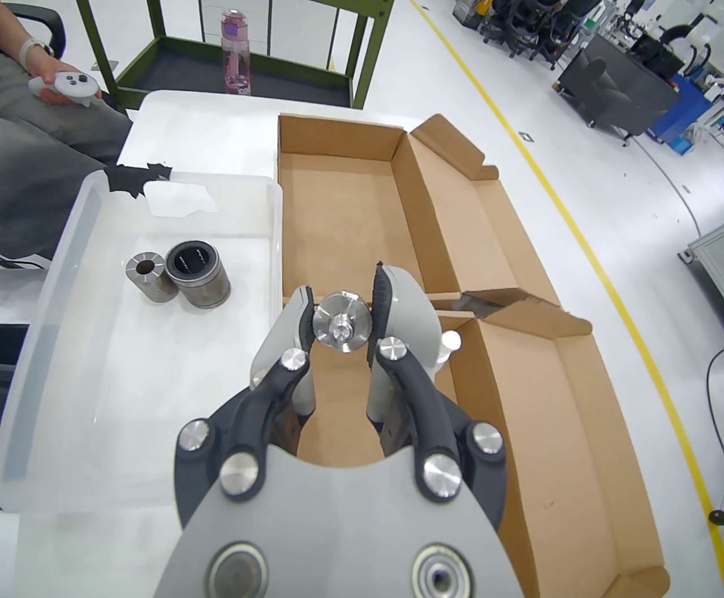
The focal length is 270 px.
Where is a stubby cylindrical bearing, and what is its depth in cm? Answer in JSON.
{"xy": [187, 264], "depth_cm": 30.1}
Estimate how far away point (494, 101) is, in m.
2.293
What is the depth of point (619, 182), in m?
2.237
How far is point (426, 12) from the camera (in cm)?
313.9
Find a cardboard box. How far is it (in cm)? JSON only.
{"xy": [418, 202], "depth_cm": 41.8}
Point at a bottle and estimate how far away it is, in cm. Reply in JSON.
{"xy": [235, 30], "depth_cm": 65.7}
